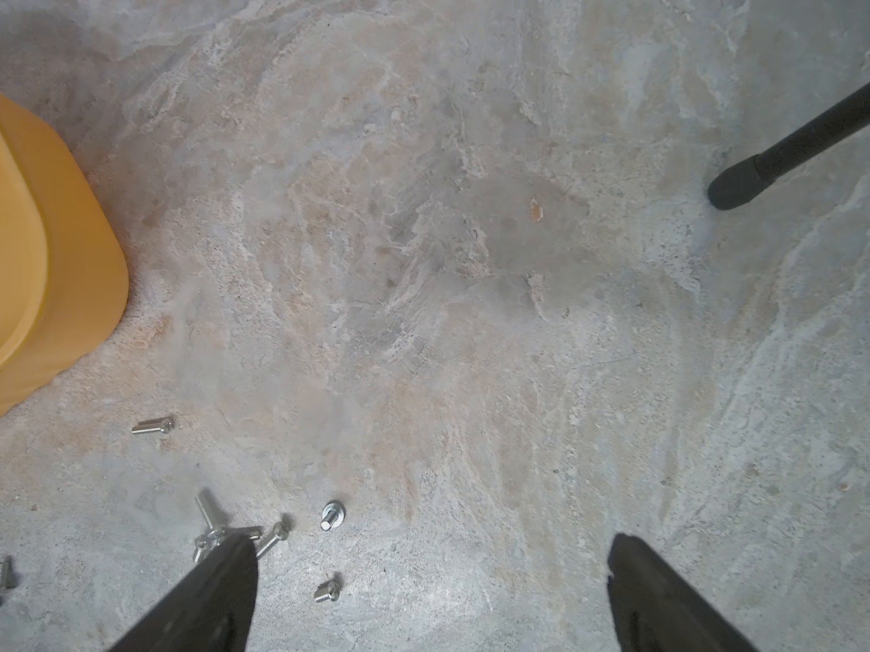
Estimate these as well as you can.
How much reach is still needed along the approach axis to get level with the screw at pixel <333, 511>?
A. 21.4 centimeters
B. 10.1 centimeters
B
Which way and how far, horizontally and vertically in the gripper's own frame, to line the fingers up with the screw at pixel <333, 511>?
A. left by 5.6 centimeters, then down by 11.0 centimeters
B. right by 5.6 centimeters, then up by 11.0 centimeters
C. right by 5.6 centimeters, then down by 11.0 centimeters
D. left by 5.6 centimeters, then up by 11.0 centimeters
A
